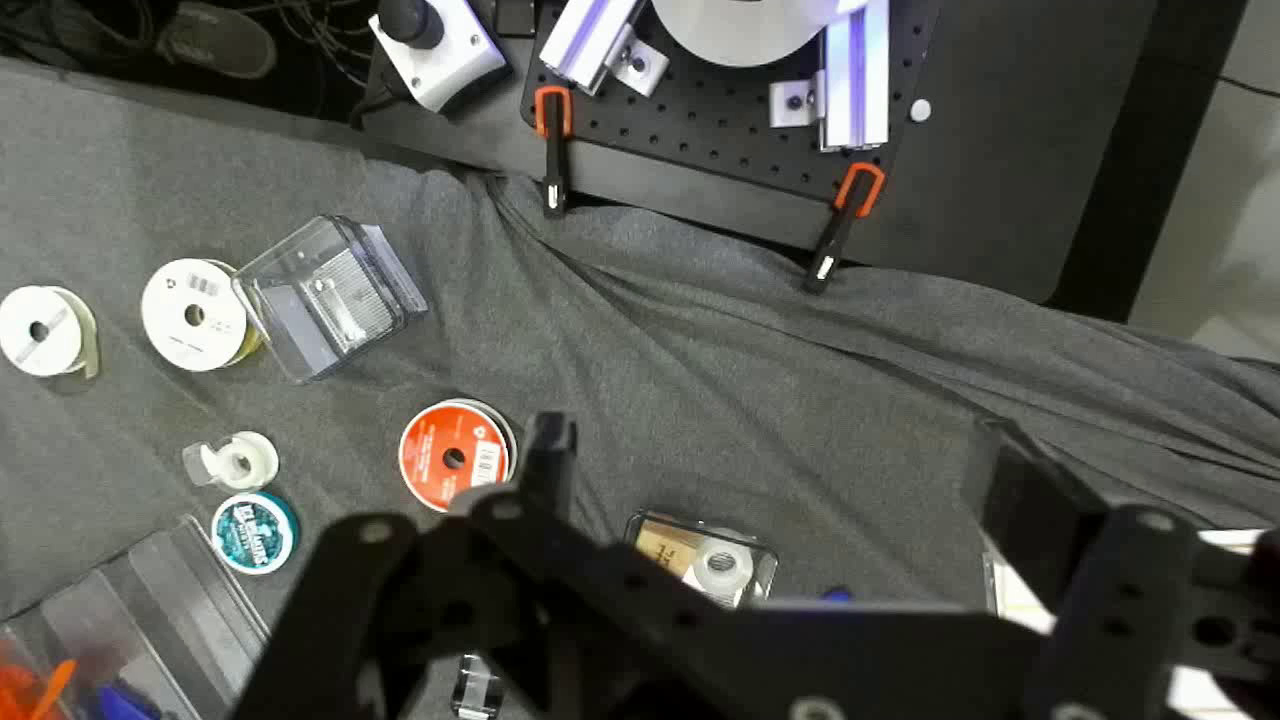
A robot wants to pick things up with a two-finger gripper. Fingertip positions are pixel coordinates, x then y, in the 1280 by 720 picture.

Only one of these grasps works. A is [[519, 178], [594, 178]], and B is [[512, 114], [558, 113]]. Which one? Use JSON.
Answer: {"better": "A", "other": "finger_hits_object"}

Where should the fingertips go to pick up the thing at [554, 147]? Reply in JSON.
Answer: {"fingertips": [[533, 150], [579, 151]]}

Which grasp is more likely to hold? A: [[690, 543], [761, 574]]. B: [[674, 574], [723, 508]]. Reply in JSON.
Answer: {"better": "B", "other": "finger_hits_object"}

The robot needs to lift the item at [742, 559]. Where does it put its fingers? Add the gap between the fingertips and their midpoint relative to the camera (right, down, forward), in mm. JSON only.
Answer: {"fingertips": [[683, 570], [715, 515]], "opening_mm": 60, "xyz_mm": [53, 163, 664]}

